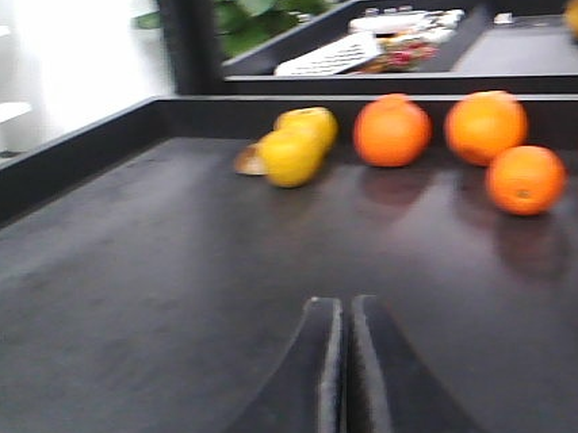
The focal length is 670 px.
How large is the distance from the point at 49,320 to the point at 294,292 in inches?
9.51

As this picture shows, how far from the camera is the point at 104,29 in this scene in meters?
2.690

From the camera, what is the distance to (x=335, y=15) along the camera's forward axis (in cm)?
167.4

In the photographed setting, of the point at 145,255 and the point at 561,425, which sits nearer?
the point at 561,425

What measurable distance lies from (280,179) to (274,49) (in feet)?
2.190

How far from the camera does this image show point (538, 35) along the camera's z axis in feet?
4.561

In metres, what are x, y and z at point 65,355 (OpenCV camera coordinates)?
(-0.197, 0.123, 0.626)

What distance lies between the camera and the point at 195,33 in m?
1.136

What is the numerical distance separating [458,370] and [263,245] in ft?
0.983

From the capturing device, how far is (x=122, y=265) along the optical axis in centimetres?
76.9

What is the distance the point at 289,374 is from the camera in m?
0.091

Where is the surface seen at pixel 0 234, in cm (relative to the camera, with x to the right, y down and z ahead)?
(-37.0, 2.2, 90.5)

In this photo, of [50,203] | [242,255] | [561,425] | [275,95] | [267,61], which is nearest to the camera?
[561,425]

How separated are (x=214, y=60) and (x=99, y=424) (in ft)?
2.530

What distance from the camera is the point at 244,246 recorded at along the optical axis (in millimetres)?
761

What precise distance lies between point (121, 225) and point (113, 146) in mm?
262

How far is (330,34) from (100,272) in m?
1.081

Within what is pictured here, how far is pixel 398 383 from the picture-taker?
0.088 meters

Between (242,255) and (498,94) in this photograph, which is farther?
(498,94)

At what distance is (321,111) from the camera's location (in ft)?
3.157

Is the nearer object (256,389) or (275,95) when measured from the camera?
(256,389)

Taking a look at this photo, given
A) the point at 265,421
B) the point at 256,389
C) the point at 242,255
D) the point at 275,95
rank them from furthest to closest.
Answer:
the point at 275,95 → the point at 242,255 → the point at 256,389 → the point at 265,421

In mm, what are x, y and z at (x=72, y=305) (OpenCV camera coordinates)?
(-217, 89, 705)
